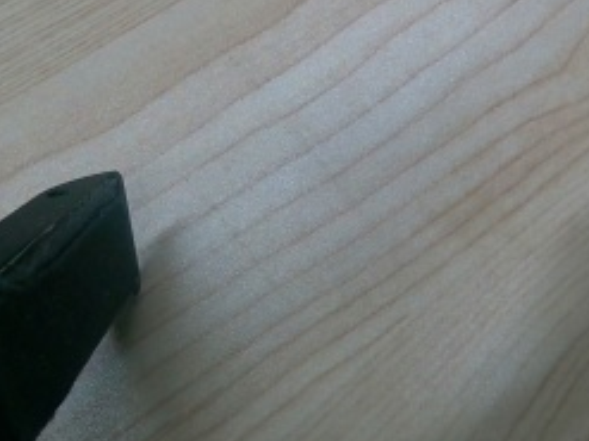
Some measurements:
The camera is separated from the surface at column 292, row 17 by 11.8 cm.
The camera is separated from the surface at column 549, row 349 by 9.1 cm.
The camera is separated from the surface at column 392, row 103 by 10.9 cm.
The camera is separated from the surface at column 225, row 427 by 9.3 cm.
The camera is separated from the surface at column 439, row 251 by 9.8 cm.
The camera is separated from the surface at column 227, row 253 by 10.3 cm.
